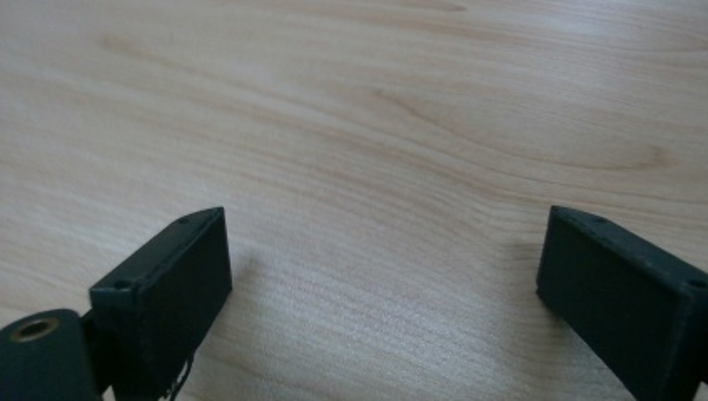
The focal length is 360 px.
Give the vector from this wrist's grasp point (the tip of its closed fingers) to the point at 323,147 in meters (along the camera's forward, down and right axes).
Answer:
(0.009, -0.024, -0.019)

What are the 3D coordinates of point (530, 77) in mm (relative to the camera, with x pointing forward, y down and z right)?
(136, -46, 67)

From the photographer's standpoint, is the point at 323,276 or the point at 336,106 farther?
the point at 336,106

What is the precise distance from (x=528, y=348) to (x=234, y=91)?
0.126m

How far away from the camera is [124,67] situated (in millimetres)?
141

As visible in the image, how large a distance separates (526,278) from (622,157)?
57 mm

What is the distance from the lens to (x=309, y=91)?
0.134 m

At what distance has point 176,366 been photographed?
65 millimetres

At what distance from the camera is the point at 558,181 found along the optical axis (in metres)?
0.115

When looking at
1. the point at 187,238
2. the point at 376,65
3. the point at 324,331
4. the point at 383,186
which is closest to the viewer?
the point at 187,238

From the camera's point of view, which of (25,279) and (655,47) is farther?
(655,47)

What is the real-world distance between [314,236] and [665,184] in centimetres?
11.1

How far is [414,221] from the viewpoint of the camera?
10.9 centimetres

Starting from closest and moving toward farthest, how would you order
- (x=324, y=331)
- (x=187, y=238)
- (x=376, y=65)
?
(x=187, y=238) < (x=324, y=331) < (x=376, y=65)

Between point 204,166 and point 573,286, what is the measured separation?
0.108 m

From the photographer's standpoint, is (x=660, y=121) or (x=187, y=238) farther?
(x=660, y=121)

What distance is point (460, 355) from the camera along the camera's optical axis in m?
0.091

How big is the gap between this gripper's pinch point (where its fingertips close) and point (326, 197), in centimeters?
1.9

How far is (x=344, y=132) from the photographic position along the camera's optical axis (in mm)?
125

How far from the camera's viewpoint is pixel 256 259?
104mm

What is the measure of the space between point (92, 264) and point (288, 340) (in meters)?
0.061

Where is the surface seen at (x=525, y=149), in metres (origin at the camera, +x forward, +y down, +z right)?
(0.120, -0.017, 0.057)

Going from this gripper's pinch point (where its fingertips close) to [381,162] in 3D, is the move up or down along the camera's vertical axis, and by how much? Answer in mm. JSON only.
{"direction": "up", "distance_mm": 19}

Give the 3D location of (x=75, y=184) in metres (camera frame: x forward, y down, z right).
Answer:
(0.116, -0.005, -0.089)

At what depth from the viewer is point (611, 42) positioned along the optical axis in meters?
0.145

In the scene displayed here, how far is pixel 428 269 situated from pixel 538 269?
0.030 metres

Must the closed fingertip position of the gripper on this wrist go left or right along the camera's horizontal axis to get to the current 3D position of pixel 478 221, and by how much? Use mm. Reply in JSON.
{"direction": "right", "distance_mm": 29}
